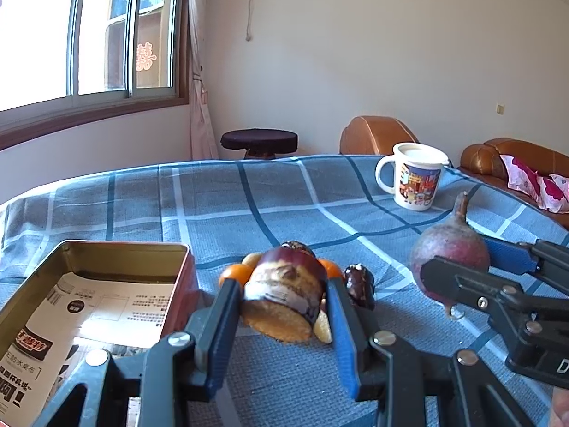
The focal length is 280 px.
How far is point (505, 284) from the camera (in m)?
0.09
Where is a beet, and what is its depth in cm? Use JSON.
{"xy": [453, 240], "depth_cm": 12.8}
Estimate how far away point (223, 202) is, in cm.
40.2
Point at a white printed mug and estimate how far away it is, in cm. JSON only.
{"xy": [419, 163], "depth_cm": 40.4}
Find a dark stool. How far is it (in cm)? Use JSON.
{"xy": [263, 144], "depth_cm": 202.9}
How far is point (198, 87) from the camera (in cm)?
216.6
